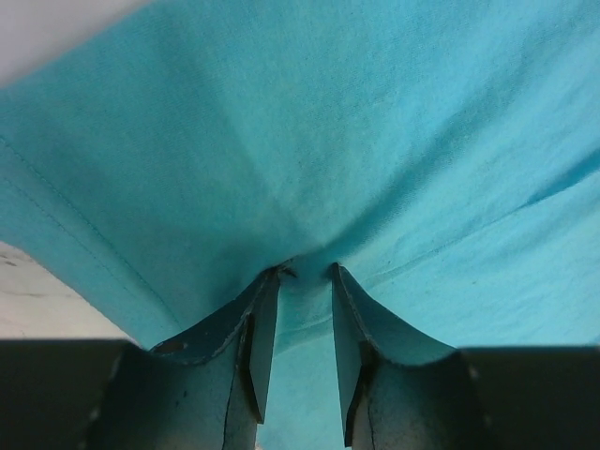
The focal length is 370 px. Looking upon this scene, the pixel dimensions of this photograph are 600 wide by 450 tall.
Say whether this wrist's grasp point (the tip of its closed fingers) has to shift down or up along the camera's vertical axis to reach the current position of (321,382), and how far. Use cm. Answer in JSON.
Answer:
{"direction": "down", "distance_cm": 6.7}

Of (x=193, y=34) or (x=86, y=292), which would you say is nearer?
(x=193, y=34)

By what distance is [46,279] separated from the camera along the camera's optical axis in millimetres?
126

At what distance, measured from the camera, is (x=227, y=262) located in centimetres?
14.6

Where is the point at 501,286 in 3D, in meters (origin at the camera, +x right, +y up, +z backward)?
(0.105, -0.032, -0.197)

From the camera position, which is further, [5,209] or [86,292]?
[86,292]

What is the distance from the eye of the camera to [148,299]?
0.146m

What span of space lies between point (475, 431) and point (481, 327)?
20.9cm

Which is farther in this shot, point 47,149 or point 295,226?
point 295,226

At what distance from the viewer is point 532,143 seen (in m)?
0.146

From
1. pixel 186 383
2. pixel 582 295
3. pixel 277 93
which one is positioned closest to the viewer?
pixel 186 383

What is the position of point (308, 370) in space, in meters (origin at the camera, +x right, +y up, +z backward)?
(0.002, -0.076, -0.193)

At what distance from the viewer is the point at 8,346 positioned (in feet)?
0.109

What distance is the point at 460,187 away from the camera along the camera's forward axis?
147 mm

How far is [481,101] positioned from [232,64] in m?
0.087

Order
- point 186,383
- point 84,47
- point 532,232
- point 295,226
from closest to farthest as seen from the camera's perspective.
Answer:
point 186,383 < point 84,47 < point 295,226 < point 532,232

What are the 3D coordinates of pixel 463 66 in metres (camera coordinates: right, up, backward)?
(0.053, 0.054, -0.122)

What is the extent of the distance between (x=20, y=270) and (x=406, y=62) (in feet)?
0.476

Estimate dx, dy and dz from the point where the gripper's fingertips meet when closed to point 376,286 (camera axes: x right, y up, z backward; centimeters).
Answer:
(3.4, -0.9, -1.8)

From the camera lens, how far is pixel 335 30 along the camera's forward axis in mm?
109

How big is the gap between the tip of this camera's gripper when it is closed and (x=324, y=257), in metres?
0.011

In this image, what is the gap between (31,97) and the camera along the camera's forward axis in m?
0.099

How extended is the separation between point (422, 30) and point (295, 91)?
0.143 feet

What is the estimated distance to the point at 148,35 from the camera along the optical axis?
0.099 meters

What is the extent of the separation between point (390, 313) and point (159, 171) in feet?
0.282

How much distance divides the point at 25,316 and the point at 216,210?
0.259 feet

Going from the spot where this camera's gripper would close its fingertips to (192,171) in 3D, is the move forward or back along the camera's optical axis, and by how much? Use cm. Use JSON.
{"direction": "back", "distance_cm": 2.5}
